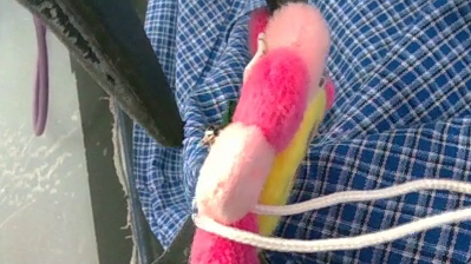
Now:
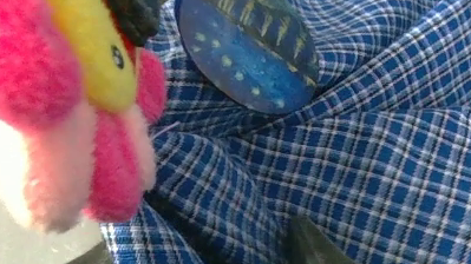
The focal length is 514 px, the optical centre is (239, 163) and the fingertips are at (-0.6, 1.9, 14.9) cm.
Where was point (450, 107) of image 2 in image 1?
[427, 124]
